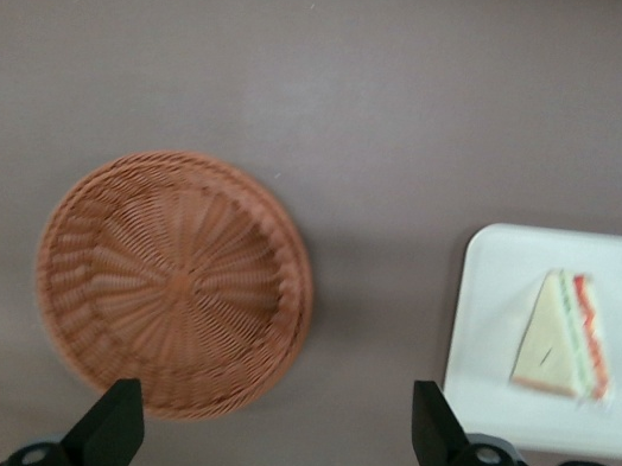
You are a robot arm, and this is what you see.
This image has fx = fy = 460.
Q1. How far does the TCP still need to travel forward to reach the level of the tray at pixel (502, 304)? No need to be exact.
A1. approx. 36 cm

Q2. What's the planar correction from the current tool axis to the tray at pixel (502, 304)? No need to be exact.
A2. right 23 cm; down 8 cm

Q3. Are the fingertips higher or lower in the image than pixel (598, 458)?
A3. higher

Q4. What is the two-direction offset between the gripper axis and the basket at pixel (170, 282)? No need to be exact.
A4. left 15 cm; down 6 cm

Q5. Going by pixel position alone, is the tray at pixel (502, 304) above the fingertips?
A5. yes

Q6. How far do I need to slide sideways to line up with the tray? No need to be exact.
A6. right 23 cm

